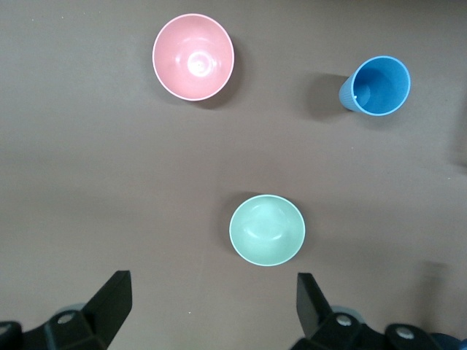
the pink bowl at column 193, row 47 in-plane TCP correction: 0.06 metres left and 0.25 metres up.
left or right from the fingertips to the green bowl at column 266, row 230: Right.
